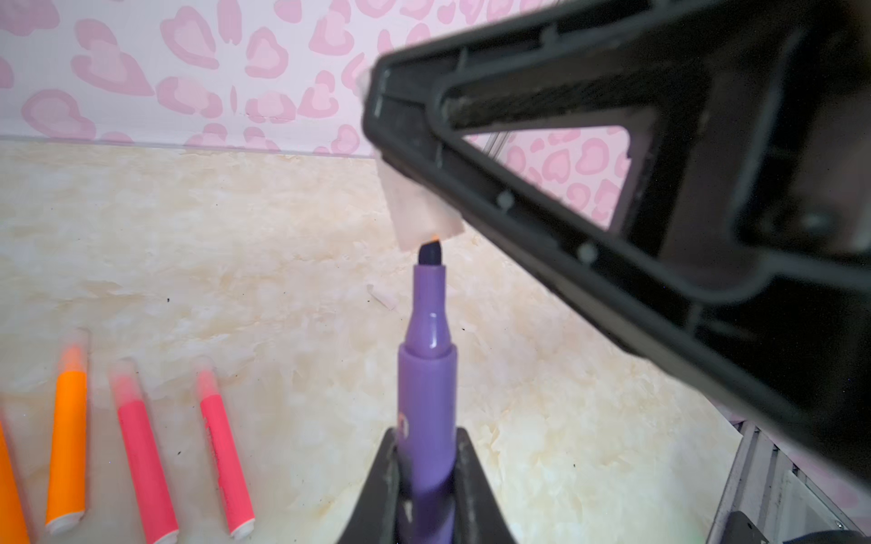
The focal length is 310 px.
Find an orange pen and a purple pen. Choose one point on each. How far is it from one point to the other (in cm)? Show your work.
Orange pen: at (65, 511), depth ≈ 18.3 cm
Purple pen: at (428, 352), depth ≈ 6.9 cm
Offset in the image plane ≈ 24.8 cm
Depth offset = 18.3 - 6.9 = 11.4 cm
Total distance = √(offset in the image plane² + depth offset²) = √(24.8² + 11.4²) = 27.3 cm
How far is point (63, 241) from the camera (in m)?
0.30
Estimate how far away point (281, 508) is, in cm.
23.0
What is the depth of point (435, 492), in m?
0.07
